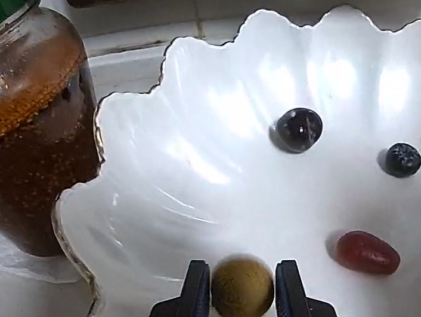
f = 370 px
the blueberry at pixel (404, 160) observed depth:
20.5 centimetres
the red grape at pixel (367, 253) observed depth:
16.6 centimetres
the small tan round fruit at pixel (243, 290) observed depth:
10.8 centimetres
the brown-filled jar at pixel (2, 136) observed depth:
12.6 centimetres
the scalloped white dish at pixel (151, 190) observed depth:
17.9 centimetres
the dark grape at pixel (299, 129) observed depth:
21.7 centimetres
